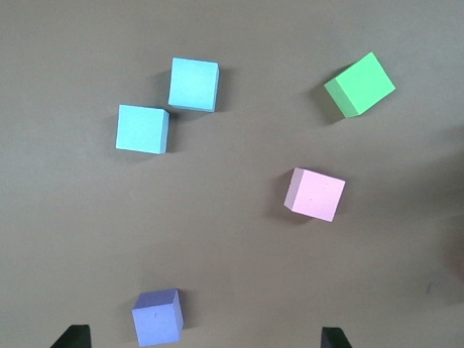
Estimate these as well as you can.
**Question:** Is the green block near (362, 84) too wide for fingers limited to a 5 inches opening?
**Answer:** no

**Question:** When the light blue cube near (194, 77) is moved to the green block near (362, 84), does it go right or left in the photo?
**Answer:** right

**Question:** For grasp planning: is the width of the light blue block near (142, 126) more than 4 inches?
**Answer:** no

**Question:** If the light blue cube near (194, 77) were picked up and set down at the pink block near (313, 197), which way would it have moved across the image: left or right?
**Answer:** right

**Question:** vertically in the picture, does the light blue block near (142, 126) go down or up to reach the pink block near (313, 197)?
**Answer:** down

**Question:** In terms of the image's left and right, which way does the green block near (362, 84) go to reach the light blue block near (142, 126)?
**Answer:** left

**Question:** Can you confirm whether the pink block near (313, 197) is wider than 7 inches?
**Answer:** no

